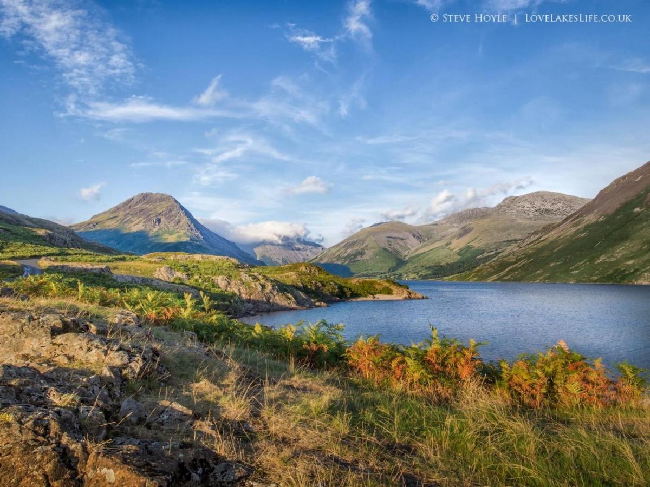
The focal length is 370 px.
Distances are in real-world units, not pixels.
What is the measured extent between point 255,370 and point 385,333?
1486 inches

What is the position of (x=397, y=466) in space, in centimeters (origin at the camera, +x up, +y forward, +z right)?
(-328, 538, 106)

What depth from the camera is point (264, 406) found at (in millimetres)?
6887

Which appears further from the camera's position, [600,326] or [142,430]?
[600,326]

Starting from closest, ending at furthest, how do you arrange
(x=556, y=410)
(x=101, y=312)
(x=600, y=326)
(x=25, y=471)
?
(x=25, y=471), (x=556, y=410), (x=101, y=312), (x=600, y=326)

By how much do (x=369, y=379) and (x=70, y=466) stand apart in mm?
9367

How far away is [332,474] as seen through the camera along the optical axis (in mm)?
4801

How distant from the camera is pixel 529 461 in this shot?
18.8 ft

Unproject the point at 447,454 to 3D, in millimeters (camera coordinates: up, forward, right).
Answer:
(-3451, 5977, 1998)

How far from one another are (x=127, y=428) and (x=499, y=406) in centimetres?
806

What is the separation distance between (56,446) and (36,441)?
0.21 metres

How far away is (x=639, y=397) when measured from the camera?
422 inches

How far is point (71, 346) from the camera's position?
688 centimetres

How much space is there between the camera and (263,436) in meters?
5.75

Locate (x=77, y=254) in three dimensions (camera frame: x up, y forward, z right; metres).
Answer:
(-2.24, 73.81, -49.95)

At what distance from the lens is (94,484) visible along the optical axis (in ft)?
12.5

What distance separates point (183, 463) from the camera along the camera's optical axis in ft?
14.6

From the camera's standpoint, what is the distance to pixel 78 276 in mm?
40469

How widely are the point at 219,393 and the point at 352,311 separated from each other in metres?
66.1

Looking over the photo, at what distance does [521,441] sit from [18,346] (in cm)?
937

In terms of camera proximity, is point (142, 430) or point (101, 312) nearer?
point (142, 430)

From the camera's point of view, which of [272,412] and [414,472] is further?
[272,412]

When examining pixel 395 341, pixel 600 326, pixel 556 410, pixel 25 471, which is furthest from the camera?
pixel 600 326
